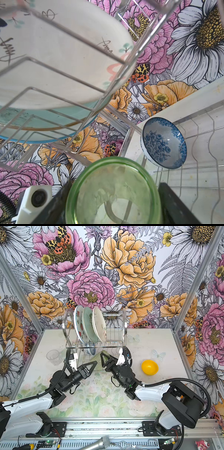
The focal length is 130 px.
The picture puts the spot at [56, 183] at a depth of 59.0cm.
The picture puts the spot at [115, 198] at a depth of 7.7cm.
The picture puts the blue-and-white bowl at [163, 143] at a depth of 33.2cm.
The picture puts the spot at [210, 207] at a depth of 18.4cm.
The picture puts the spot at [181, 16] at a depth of 37.4cm.
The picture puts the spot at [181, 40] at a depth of 41.2cm.
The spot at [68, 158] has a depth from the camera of 65.7cm.
